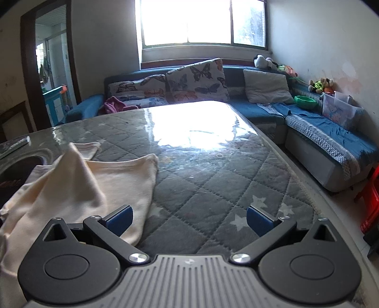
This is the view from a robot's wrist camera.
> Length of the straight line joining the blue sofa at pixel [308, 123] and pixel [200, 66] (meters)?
~1.20 m
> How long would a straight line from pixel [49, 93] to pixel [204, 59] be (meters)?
~2.67 m
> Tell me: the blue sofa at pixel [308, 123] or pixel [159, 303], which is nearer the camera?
pixel [159, 303]
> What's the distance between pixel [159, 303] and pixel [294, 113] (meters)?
~1.76 m
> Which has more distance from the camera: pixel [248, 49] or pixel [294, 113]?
pixel [248, 49]
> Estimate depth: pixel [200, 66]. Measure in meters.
~1.63 m
